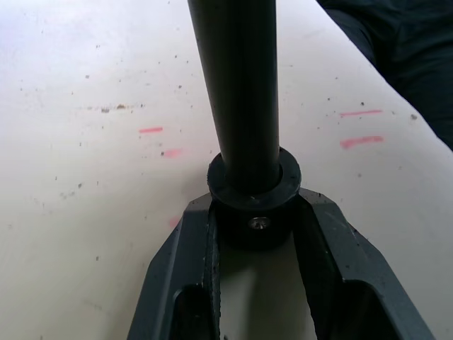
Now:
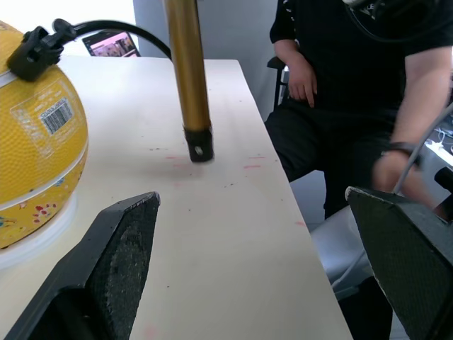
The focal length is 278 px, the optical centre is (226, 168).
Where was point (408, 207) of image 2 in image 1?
on the gripper
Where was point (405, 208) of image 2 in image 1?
on the gripper
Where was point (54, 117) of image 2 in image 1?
out of view
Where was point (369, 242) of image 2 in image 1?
on the gripper
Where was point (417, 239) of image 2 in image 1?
on the gripper
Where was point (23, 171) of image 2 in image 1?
out of view
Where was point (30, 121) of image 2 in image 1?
out of view
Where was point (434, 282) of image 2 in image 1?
on the gripper
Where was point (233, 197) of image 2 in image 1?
hidden
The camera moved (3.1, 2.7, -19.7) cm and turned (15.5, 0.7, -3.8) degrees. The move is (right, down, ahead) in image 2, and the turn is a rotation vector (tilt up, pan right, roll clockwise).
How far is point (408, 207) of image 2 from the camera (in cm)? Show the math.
Match in image 1: it moves with the camera, so can't triangulate
Depth by eye ≈ 7.4 cm
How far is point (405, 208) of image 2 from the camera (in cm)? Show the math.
Match in image 1: it moves with the camera, so can't triangulate
Depth by eye ≈ 7.3 cm
